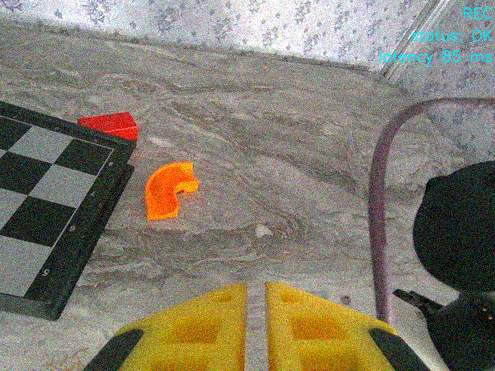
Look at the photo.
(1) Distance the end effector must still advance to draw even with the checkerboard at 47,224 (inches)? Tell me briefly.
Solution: About 5.4 inches.
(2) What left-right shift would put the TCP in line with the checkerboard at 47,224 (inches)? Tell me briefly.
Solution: It's 6.7 inches to the left.
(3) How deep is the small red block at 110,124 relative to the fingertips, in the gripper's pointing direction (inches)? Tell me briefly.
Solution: About 10.9 inches, forward only.
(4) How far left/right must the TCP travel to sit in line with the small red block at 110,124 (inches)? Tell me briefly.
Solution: 6.7 inches to the left, approximately.
